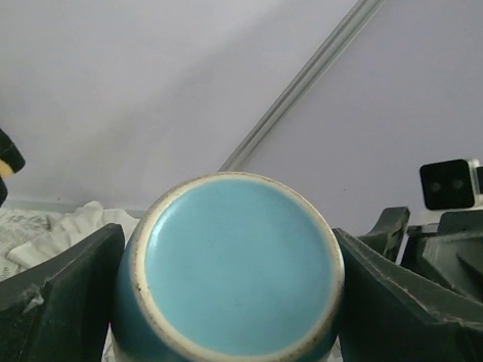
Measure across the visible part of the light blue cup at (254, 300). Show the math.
Real size ≈ 6.0 cm
Edge pixels: (115, 300), (339, 300)
Size in the image = 339 − 115 = 224 px
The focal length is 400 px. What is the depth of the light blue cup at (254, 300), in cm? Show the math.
Depth = focal length × real size ÷ size in the image = 400 × 6.0 ÷ 224 = 10.7 cm
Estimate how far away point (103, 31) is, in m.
0.617
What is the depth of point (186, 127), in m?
0.860
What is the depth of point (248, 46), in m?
0.769
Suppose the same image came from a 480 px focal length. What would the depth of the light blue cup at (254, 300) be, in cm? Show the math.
Depth = focal length × real size ÷ size in the image = 480 × 6.0 ÷ 224 = 12.9 cm
